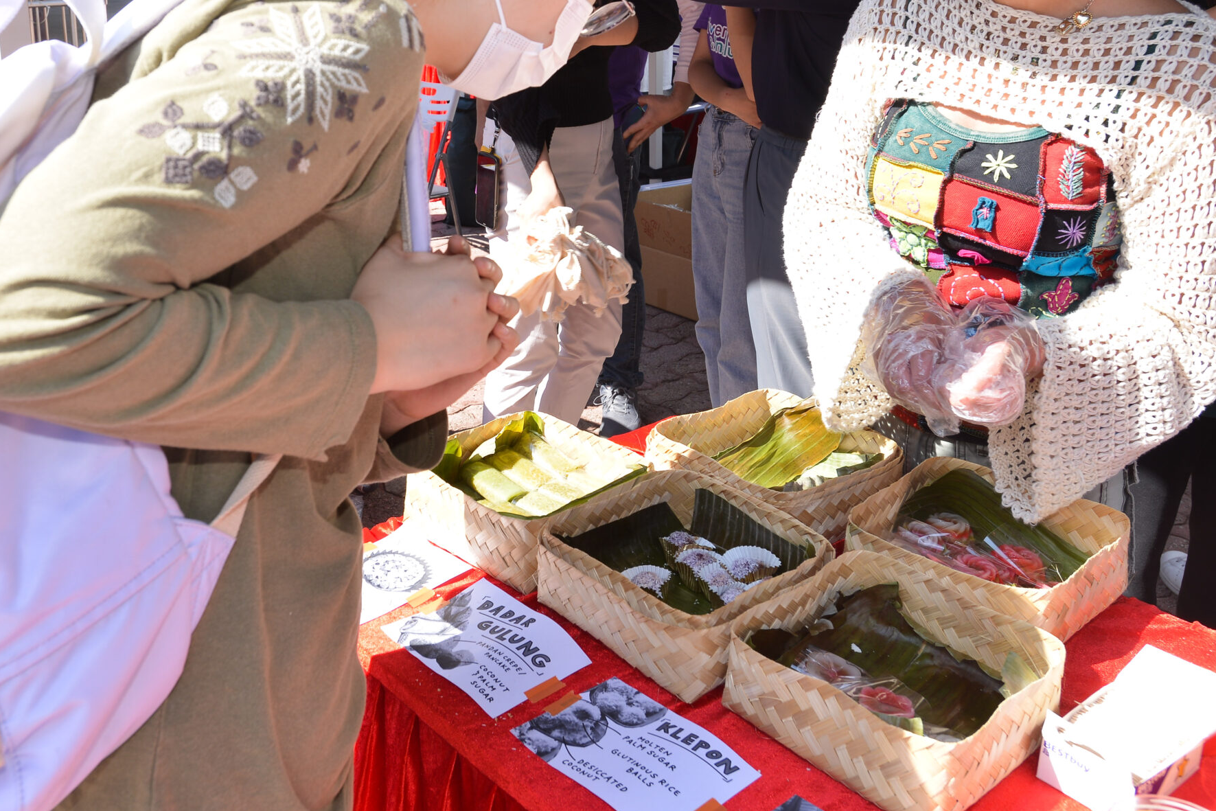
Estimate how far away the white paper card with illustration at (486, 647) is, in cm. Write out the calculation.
Edges: (382, 627), (589, 662)
True span ≈ 28.6 cm
Span in pixels = sqrt((589 - 382)^2 + (662 - 627)^2) = 210 px
Focal length ≈ 1060 px
Distance from the camera = focal length * true span / span in pixels = 1060 * 28.6 / 210 = 144.4 cm
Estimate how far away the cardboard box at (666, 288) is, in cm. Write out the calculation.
Edges: (643, 248), (694, 320)
True span ≈ 43.1 cm
Span in pixels = sqrt((694 - 643)^2 + (320 - 248)^2) = 88 px
Distance from the camera = focal length * true span / span in pixels = 1060 * 43.1 / 88 = 519.2 cm
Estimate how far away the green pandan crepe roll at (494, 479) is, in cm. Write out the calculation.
Edges: (463, 465), (513, 499)
True span ≈ 10.4 cm
Span in pixels = sqrt((513 - 463)^2 + (499 - 465)^2) = 60 px
Distance from the camera = focal length * true span / span in pixels = 1060 * 10.4 / 60 = 183.7 cm
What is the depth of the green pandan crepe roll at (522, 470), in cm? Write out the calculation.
Edges: (496, 452), (541, 485)
True span ≈ 10.0 cm
Span in pixels = sqrt((541 - 496)^2 + (485 - 452)^2) = 56 px
Distance from the camera = focal length * true span / span in pixels = 1060 * 10.0 / 56 = 189.3 cm
